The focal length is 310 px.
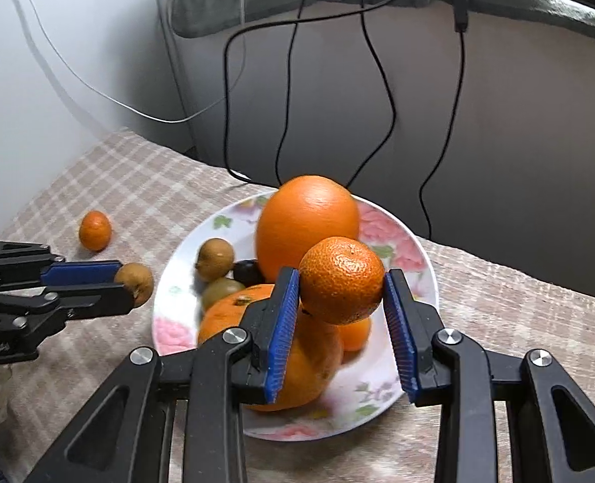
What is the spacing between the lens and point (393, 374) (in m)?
0.147

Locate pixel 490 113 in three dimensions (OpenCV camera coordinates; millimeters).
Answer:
(183, -119, 238)

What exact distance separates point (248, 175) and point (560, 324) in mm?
509

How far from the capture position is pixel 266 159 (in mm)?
488

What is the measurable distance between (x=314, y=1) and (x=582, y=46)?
261 mm

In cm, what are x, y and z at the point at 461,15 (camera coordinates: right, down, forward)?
(12.4, -17.4, 17.0)

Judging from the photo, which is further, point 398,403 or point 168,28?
point 168,28

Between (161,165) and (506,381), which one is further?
(161,165)

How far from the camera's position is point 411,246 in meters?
0.192

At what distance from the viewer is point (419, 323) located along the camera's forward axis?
85mm

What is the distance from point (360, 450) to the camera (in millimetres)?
144

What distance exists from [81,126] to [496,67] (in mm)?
571

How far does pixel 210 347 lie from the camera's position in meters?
0.080

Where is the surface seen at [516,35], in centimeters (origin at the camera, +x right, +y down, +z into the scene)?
(18.1, -17.0, 17.0)

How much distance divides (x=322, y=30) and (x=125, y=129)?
1.167 feet

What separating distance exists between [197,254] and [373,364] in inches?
5.22

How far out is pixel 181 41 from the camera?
1.390 feet

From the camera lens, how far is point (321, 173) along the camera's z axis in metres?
0.436

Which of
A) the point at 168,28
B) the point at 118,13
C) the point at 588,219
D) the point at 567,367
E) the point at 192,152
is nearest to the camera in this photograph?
the point at 567,367

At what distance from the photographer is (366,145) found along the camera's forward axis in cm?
35.9

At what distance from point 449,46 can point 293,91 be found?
20.7 cm

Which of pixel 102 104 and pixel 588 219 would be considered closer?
pixel 588 219

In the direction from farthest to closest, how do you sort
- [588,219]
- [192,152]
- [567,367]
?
1. [192,152]
2. [588,219]
3. [567,367]
